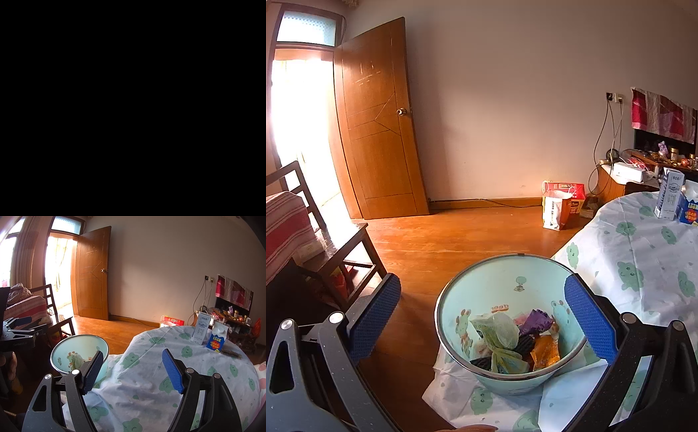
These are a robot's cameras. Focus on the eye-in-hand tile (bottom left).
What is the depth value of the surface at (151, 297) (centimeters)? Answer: 168.8cm.
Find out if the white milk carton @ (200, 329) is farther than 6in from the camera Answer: Yes.
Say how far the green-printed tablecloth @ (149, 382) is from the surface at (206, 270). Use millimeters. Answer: 1837mm.
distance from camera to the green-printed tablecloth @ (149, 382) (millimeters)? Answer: 216mm.
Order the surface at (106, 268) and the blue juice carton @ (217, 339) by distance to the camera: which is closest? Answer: The blue juice carton @ (217, 339).
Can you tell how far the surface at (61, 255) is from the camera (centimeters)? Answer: 235.7cm.
